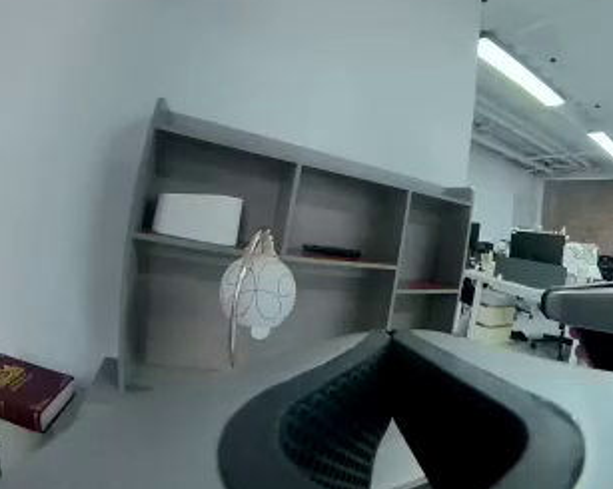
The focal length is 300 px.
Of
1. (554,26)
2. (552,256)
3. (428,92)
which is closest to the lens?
(428,92)

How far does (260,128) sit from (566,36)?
8.533ft

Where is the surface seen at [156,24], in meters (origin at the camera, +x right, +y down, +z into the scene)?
(-0.414, -0.531, 0.637)

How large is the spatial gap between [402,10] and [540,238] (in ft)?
7.93

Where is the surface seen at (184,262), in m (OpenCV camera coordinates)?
(-0.301, 0.048, 0.759)

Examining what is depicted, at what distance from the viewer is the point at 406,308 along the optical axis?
963 mm

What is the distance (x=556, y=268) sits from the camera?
1.98 metres

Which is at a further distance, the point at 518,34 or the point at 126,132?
the point at 518,34

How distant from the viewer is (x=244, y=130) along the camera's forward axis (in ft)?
2.45

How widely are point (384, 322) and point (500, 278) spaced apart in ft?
8.05

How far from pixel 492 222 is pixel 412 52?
12.245 ft

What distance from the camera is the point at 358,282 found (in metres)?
0.90

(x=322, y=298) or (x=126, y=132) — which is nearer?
(x=126, y=132)

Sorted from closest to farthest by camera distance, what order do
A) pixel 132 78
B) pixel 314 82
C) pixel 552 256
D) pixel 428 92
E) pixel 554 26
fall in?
pixel 132 78 < pixel 314 82 < pixel 428 92 < pixel 554 26 < pixel 552 256

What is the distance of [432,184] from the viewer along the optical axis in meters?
0.93

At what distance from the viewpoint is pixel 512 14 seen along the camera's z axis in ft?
4.96

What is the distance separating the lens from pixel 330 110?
2.634ft

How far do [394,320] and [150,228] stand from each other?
0.74 meters

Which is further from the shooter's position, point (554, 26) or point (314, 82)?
point (554, 26)

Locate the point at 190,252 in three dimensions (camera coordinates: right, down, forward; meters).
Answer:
(-0.286, 0.024, 0.760)

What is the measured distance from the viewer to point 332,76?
0.79m

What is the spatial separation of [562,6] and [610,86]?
48.84 inches

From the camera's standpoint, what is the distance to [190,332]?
30.88 inches
